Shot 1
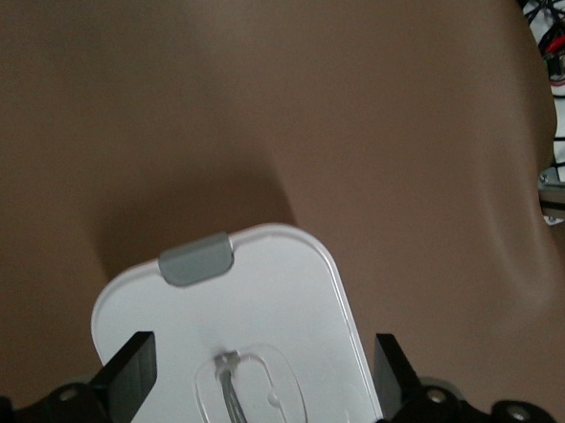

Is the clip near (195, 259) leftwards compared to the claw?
yes
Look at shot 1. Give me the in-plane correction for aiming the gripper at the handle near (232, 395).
1.9 inches left, then 5.4 inches down
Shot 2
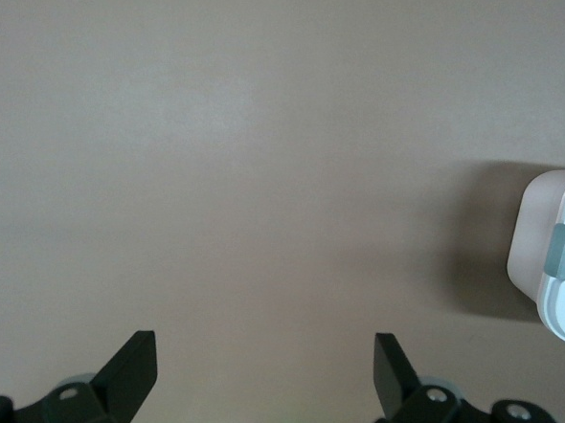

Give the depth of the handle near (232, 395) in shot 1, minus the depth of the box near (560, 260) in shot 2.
-2.3 inches
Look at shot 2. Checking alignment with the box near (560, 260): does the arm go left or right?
right
